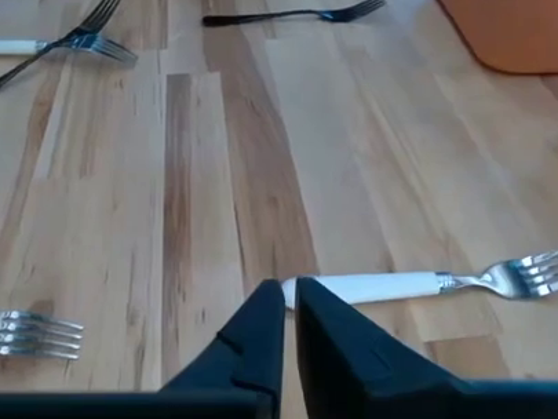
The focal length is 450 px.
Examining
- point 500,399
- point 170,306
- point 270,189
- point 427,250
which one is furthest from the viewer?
point 270,189

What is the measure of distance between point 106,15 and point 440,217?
336 mm

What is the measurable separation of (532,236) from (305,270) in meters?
0.14

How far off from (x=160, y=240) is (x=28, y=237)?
0.260 feet

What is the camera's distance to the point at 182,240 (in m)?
0.26

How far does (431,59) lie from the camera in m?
0.40

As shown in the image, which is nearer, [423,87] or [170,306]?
[170,306]

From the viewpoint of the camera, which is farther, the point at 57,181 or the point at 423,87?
the point at 423,87

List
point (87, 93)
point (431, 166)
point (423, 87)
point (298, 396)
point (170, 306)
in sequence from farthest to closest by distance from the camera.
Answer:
point (423, 87) → point (87, 93) → point (431, 166) → point (170, 306) → point (298, 396)

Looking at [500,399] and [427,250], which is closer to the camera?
[500,399]

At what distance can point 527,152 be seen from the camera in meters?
0.33

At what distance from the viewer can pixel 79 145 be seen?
0.31m

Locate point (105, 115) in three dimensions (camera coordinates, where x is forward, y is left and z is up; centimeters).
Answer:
(33.0, 13.2, 7.1)

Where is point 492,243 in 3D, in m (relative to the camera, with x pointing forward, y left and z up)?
(0.275, -0.127, -0.020)

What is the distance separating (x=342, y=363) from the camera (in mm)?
66

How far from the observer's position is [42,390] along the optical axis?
0.650 ft

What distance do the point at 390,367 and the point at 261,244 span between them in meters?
0.20

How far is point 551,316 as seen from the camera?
0.807 feet

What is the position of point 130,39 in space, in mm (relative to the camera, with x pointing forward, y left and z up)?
(400, 136, 155)

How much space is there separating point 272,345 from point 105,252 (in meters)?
0.21

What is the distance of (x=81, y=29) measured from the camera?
0.39 metres

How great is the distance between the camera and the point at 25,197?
0.895 feet

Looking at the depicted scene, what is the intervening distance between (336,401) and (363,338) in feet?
0.04
